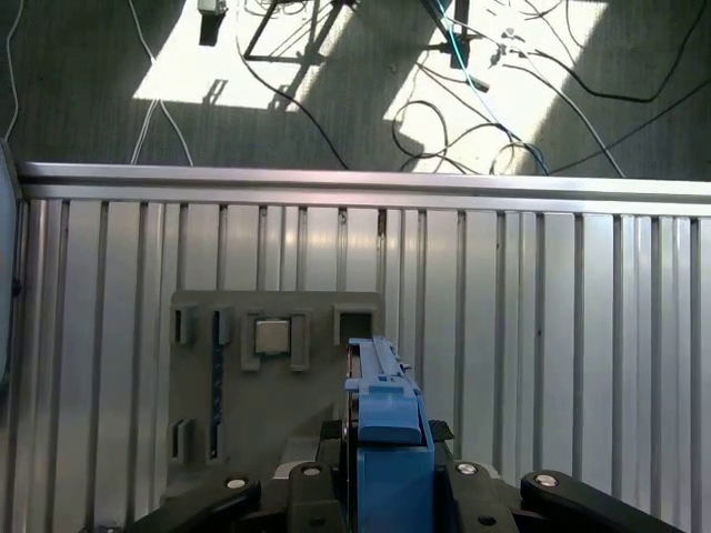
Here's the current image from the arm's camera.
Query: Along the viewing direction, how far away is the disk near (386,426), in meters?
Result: 0.121 meters
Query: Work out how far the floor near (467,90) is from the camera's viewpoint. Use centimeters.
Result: 130.7 centimeters
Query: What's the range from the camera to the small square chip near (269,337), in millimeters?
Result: 418 millimeters
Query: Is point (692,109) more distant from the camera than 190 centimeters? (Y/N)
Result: N
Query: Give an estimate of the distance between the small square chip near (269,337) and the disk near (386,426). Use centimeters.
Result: 31.0 centimeters
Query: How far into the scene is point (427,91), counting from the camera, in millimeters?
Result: 1305 millimeters
